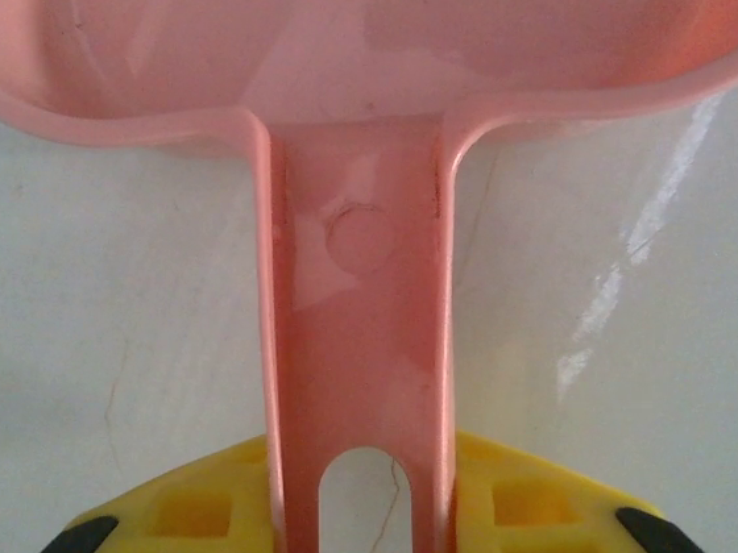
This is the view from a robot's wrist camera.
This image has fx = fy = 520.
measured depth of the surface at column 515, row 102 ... 0.061m.
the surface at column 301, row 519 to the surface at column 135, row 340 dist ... 0.063m.
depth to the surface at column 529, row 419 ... 0.108m.
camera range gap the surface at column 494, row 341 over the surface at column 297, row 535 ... 0.034m.
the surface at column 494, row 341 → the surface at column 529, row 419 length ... 0.018m.
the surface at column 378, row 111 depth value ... 0.096m.
